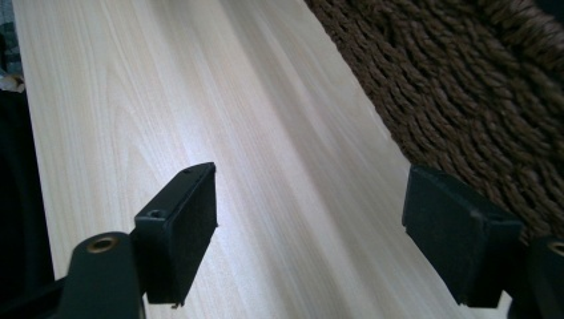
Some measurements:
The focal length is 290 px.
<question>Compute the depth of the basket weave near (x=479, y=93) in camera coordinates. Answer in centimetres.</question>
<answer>I'd estimate 11.8 cm.</answer>
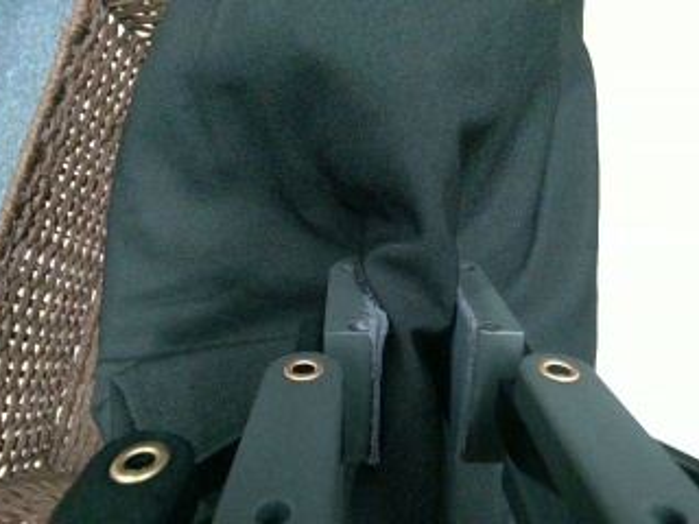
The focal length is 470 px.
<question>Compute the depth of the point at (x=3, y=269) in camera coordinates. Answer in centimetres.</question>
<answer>I'd estimate 32.3 cm.</answer>
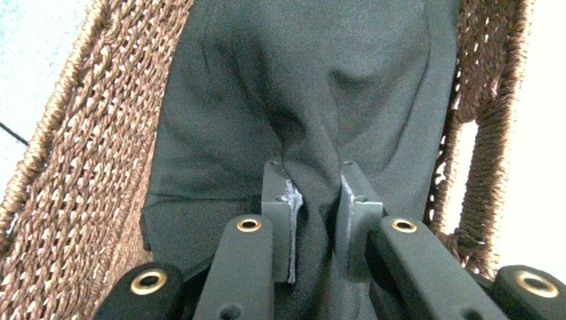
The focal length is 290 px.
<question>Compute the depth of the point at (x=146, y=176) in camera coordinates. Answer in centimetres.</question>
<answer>I'd estimate 28.7 cm.</answer>
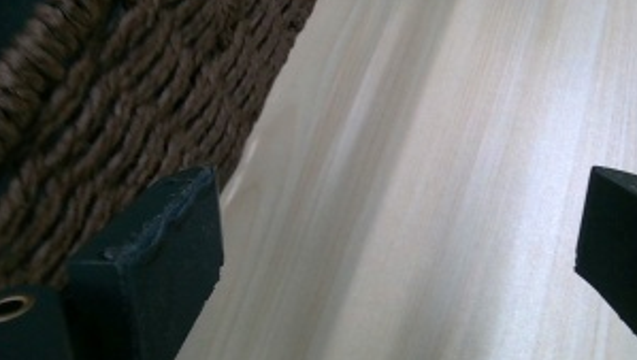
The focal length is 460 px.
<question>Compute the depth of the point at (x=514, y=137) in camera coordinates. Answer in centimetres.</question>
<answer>I'd estimate 20.0 cm.</answer>
